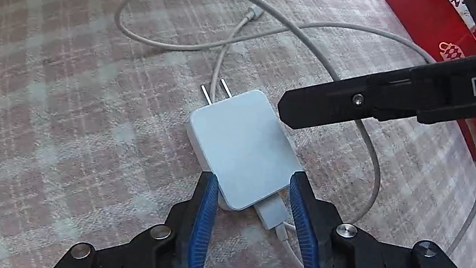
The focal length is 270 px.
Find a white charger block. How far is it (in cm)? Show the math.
Pixel: (241, 145)
Edge pixels: (219, 101), (267, 198)
Size in pixels = sqrt((267 - 219)^2 + (198 - 101)^2) = 108 px
Physical size ≈ 5.5 cm
Distance = focal length * physical size / size in pixels = 270 * 5.5 / 108 = 13.8 cm
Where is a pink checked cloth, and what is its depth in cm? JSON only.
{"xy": [38, 117], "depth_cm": 11.6}
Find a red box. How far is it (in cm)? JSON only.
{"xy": [432, 15], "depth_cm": 31.9}
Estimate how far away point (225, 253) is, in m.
0.131
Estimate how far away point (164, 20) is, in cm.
18.1
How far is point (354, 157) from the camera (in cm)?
19.9
